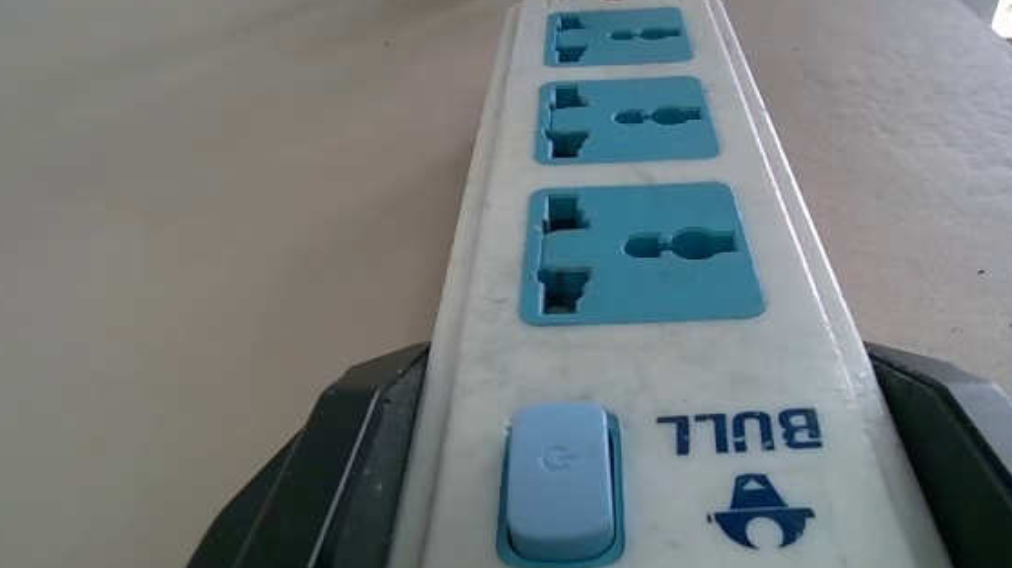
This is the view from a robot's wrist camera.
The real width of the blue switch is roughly 1.1 cm.
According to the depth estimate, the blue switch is 7.1 cm from the camera.
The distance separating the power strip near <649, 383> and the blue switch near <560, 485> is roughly 1.9 cm.
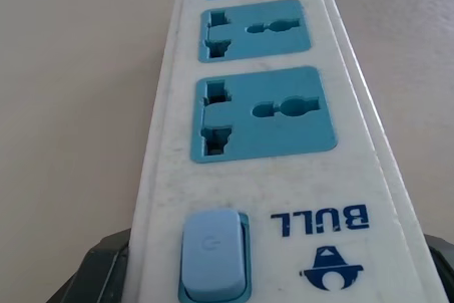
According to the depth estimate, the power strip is 6.8 cm from the camera.
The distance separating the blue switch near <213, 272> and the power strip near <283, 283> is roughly 1.2 cm.
